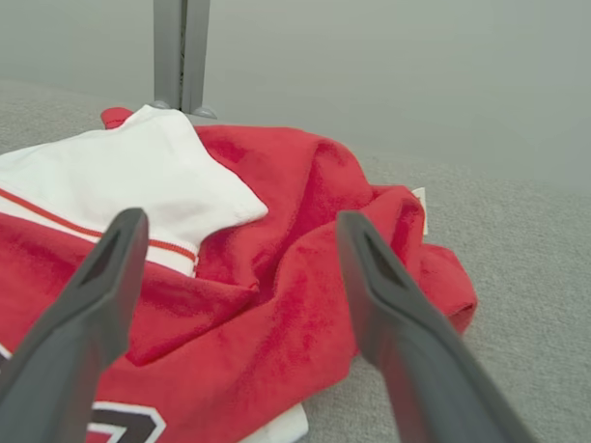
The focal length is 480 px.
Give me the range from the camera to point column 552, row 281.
It's about 29.9 centimeters away.
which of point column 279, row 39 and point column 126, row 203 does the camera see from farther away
Point column 279, row 39 is farther.
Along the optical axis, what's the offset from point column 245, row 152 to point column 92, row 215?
Approximately -4.2 centimeters.
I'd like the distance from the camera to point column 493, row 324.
Its depth is about 25.8 centimeters.
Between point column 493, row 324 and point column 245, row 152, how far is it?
15.1 centimeters
